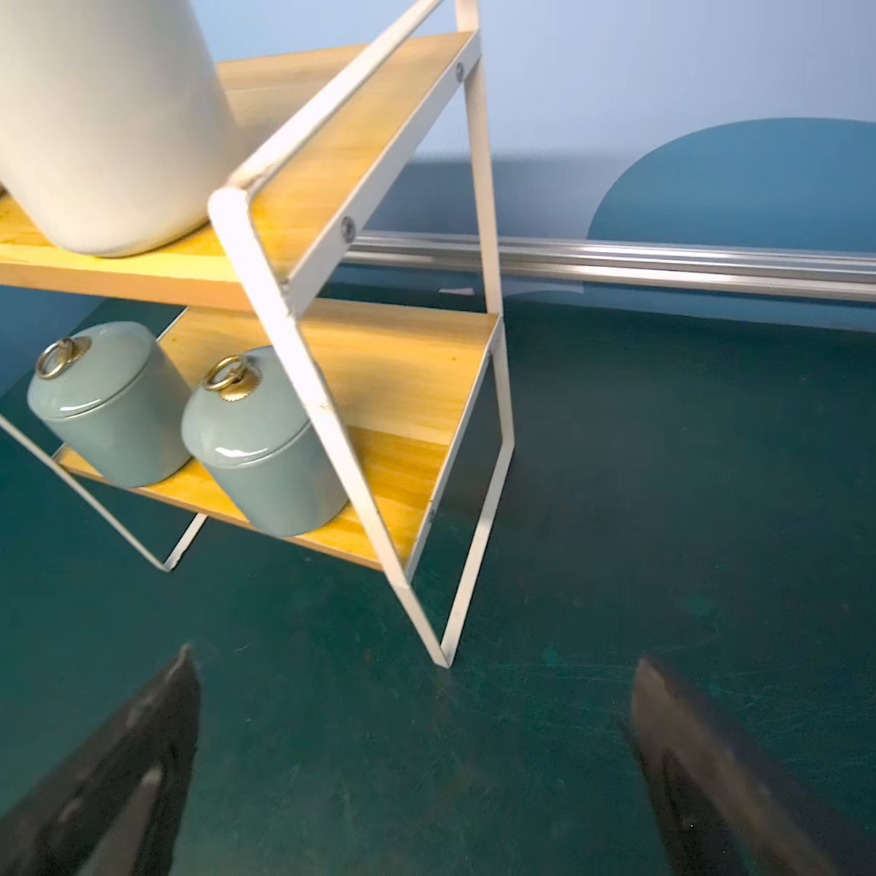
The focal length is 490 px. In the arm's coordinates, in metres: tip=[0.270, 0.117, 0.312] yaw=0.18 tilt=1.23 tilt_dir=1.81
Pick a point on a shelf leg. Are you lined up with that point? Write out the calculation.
Shelf leg: at (438, 651)
Where the gripper would land, going straight down: (494, 857)
Gap right in the image ≈ -0.026 m
Gap up in the image ≈ 0.105 m
Image right, in the arm's axes = (cos(yaw), sin(yaw)) = (cos(0.18), sin(0.18)) = (0.984, 0.179)
Image up, in the arm's axes = (-sin(yaw), cos(yaw)) = (-0.179, 0.984)
Move = gap right * image right + gap up * image up = -0.026 * (0.984, 0.179) + 0.105 * (-0.179, 0.984) = (-0.044, 0.099) m
New position = tip + move = (0.270, 0.117) + (-0.044, 0.099) = (0.226, 0.216) m
Length of the move = sqrt((-0.044)^2 + 0.099^2) = 0.108 m
Lined up (within 0.02 m)? 0.108 >= 0.02, so no
